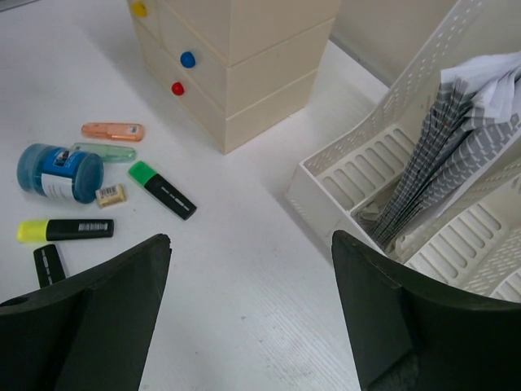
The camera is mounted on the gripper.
the small eraser at (107,195) lateral side = Left.
the white file rack at (469,250) from gripper fingertips = 16.8 inches.
the small eraser at (107,195) distance along gripper axis = 7.3 inches.
